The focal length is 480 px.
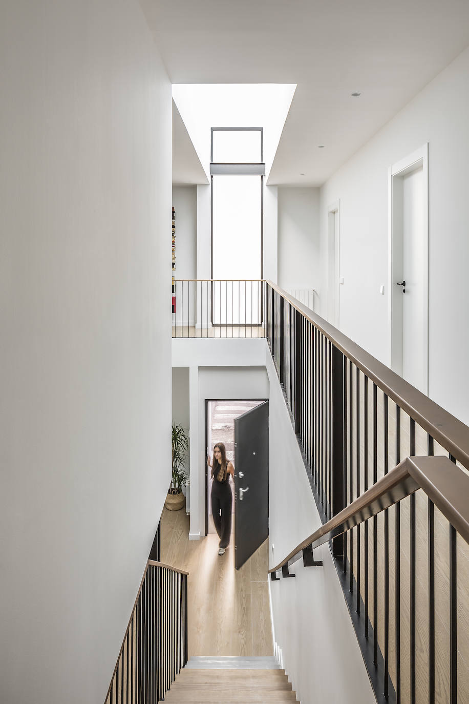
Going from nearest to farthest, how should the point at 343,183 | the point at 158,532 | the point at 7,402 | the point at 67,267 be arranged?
the point at 7,402 < the point at 67,267 < the point at 158,532 < the point at 343,183

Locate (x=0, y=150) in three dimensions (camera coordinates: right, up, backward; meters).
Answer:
(-0.58, 0.50, -1.19)

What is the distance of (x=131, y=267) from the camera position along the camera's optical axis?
266cm

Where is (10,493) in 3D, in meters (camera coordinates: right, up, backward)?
(-0.60, -0.38, -1.28)

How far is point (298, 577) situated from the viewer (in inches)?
138

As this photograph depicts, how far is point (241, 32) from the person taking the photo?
3160 mm

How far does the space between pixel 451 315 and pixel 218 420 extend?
8194 mm

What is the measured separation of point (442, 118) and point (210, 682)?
15.9ft

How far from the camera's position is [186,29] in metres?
3.12

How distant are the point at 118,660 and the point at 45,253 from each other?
218cm

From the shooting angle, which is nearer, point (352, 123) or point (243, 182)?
point (352, 123)

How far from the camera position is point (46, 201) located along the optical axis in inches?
58.7

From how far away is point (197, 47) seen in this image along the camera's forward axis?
11.1ft

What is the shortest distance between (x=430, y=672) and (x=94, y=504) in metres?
1.41

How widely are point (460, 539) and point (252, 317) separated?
6940 millimetres

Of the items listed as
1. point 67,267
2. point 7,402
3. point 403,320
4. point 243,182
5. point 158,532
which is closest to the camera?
point 7,402

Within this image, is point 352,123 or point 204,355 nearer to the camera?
point 352,123

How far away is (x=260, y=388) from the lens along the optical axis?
782cm

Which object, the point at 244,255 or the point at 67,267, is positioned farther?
the point at 244,255

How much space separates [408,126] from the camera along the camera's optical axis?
4410 mm

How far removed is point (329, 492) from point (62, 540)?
1.30 meters

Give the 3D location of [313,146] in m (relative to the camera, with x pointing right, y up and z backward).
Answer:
(0.97, 2.53, -5.95)

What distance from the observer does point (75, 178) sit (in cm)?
175
